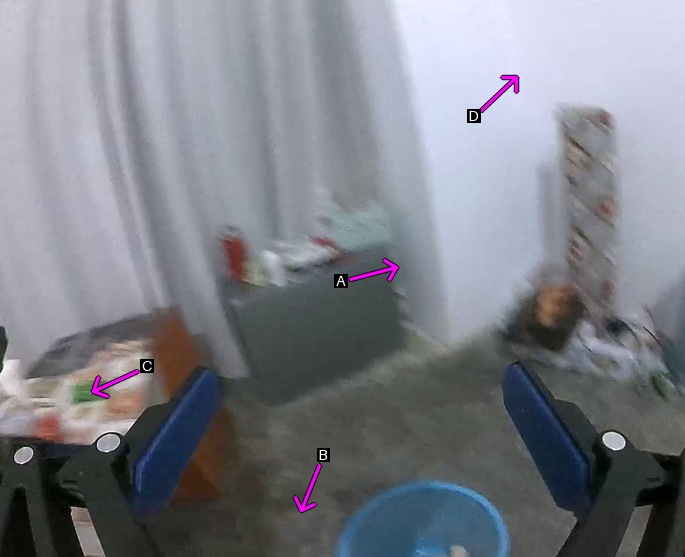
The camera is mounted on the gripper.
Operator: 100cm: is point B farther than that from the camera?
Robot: no
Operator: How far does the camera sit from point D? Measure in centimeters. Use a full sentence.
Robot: The camera is separated from point D by 109.5cm.
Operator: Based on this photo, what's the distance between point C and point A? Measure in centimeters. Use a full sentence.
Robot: A string stretched from point C to point A would measure 110.7cm.
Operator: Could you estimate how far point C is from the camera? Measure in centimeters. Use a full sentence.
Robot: The range from the camera to point C is 48.2cm.
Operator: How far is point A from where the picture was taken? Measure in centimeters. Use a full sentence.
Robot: The distance from the camera to point A comes out to 134.8cm.
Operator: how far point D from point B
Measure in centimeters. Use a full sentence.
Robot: The segment joining point D and point B has a length of 160.4cm.
